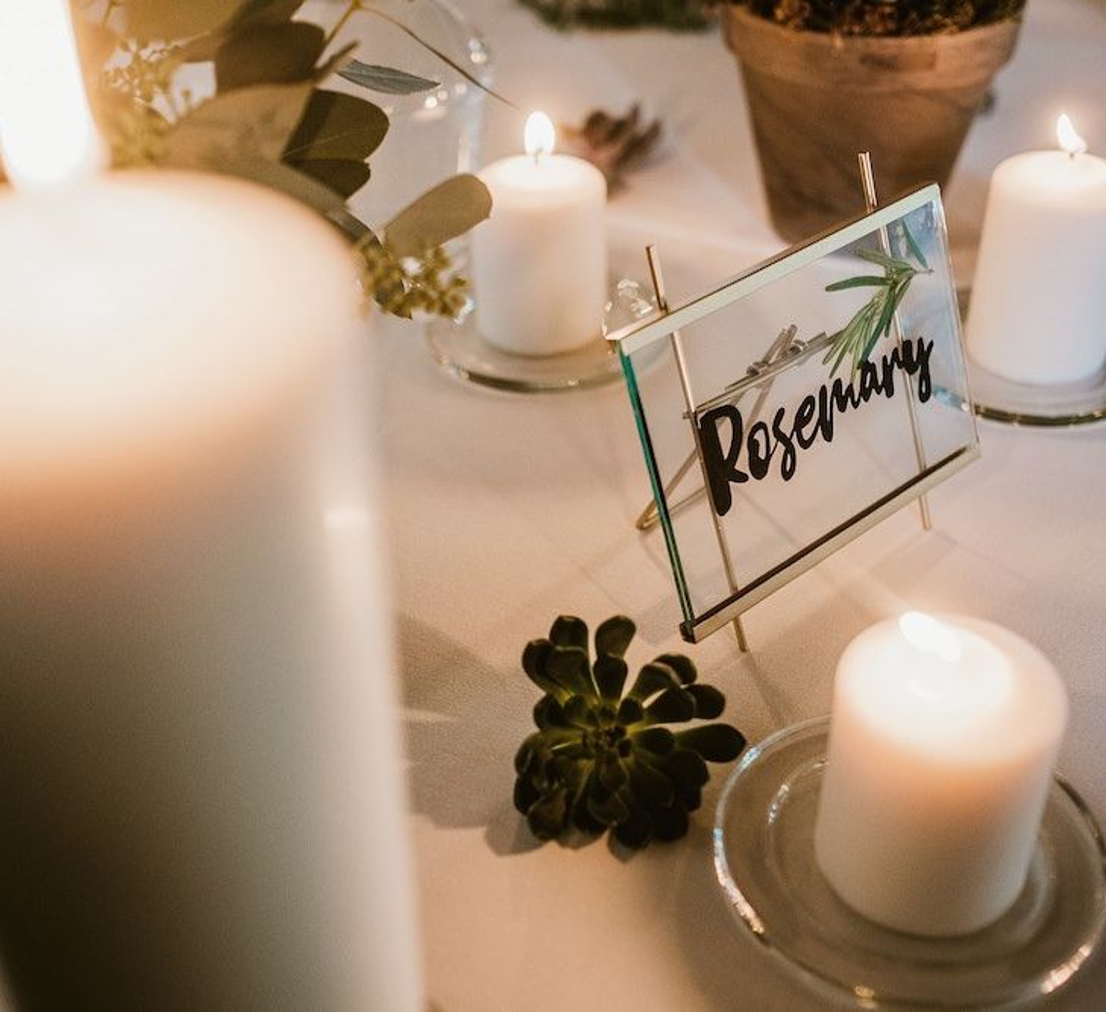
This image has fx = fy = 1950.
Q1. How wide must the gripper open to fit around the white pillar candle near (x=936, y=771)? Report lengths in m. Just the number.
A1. 0.061

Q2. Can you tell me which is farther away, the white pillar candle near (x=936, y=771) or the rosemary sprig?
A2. rosemary sprig

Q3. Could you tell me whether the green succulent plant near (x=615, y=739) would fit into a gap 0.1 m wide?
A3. Yep.

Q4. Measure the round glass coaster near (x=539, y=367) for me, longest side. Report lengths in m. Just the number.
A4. 0.094

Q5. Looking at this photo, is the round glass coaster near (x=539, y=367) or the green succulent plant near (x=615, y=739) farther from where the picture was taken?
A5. round glass coaster

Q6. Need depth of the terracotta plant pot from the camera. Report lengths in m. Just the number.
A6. 0.861

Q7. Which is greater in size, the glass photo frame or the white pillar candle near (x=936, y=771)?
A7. glass photo frame

